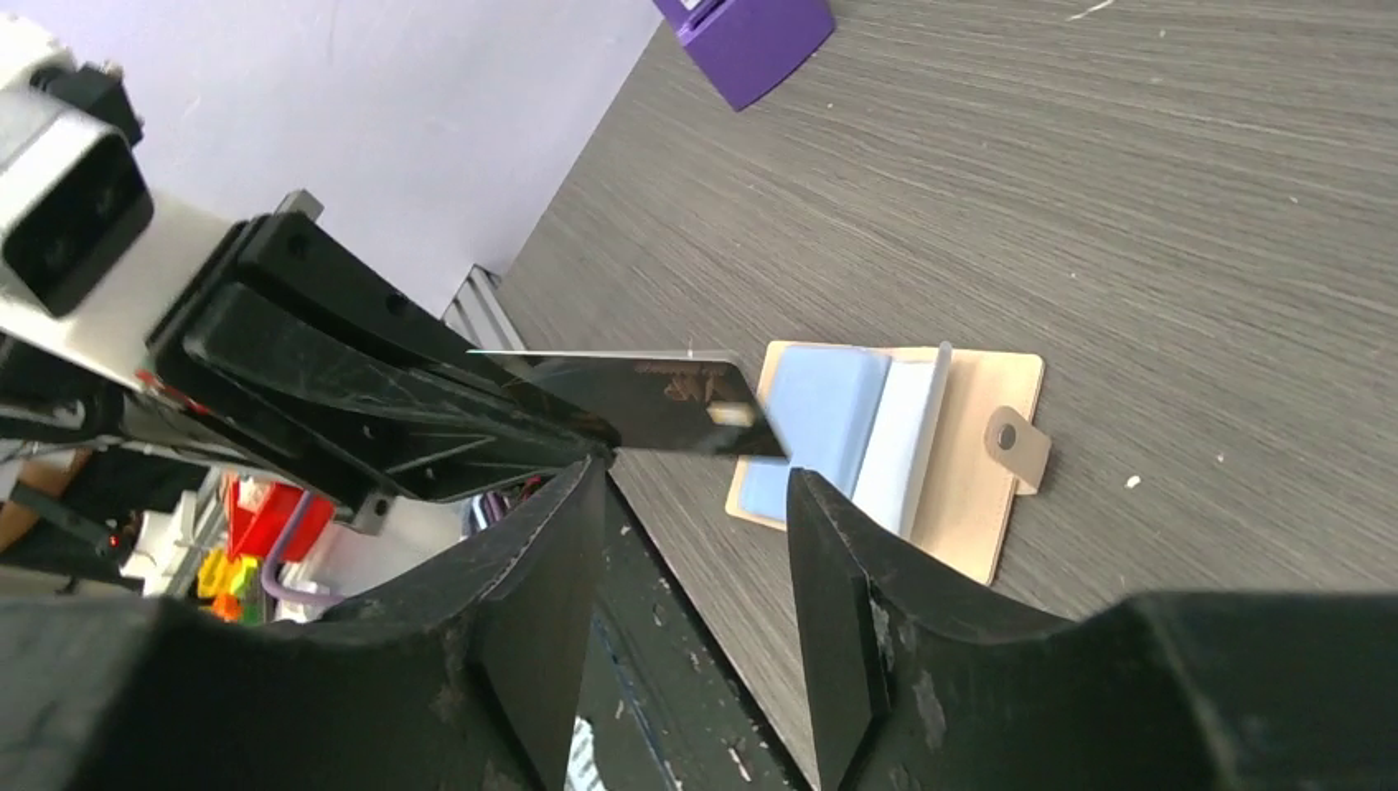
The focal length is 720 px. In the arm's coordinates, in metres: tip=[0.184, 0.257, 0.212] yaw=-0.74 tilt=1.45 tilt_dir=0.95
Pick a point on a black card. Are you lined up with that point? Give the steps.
Black card: at (661, 402)
Spot straight below the gripper: (1042, 626)
Offset right in the image ≈ -0.030 m
Offset up in the image ≈ 0.037 m
Image right, in the arm's axes = (cos(yaw), sin(yaw)) = (cos(-0.74), sin(-0.74)) = (0.738, -0.674)
Image up, in the arm's axes = (-sin(yaw), cos(yaw)) = (0.674, 0.738)
Move = offset right · image right + offset up · image up = -0.030 · (0.738, -0.674) + 0.037 · (0.674, 0.738) = (0.003, 0.048) m
Target = tip + move = (0.184, 0.257) + (0.003, 0.048) = (0.187, 0.305) m
Distance to move = √(0.003² + 0.048²) = 0.048 m
Lined up (within 0.02 m)? 0.048 ≥ 0.02, so no
